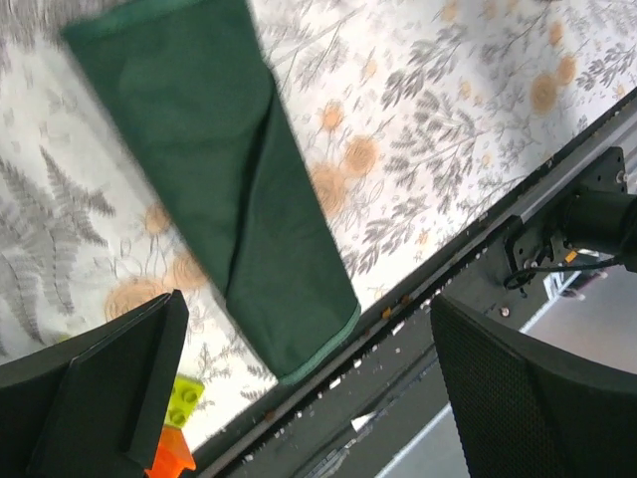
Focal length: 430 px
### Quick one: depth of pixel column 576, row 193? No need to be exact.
I'd estimate 45 cm.

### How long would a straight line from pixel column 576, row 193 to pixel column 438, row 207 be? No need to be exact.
It comes to 18 cm.

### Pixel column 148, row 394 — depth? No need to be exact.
Somewhere near 11 cm.

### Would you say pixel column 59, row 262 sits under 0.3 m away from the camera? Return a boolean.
True

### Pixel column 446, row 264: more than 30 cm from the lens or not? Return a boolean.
True

